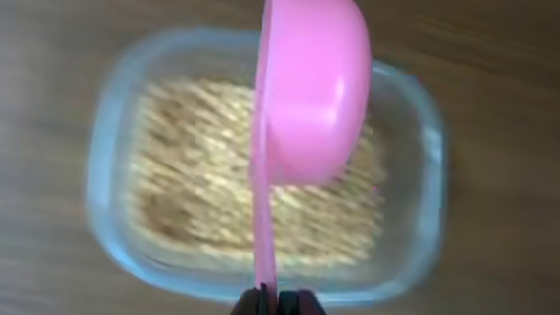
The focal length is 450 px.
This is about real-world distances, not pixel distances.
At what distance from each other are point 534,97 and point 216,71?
24.1cm

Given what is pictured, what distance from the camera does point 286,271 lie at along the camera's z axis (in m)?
0.227

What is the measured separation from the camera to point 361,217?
0.251 meters

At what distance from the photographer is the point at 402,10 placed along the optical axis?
30.8 centimetres

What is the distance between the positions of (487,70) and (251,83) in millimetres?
185

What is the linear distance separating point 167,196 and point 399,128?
12.7cm

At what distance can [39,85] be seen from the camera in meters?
0.250

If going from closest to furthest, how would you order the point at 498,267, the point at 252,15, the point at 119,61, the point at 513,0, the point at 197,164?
the point at 197,164, the point at 119,61, the point at 252,15, the point at 498,267, the point at 513,0

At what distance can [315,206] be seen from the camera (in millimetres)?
250

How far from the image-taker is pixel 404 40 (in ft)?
1.005

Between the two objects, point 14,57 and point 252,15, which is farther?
point 252,15

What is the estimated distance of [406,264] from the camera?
0.216 meters

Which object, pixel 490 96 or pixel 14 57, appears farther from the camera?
pixel 490 96

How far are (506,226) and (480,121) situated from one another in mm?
75

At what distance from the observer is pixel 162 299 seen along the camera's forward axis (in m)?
0.254

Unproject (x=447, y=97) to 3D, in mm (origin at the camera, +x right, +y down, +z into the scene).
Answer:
(116, -41, 310)

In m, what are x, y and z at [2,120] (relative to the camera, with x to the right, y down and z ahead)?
(-0.152, -0.021, 0.244)

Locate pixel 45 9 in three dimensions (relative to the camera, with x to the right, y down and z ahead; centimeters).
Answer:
(-13.5, -8.5, 25.4)

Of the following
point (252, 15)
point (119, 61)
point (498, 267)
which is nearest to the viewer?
point (119, 61)

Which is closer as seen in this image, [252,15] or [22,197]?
[22,197]

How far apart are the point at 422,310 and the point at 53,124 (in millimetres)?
250

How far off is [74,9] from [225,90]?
106 millimetres

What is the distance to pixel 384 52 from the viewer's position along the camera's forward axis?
30.2cm
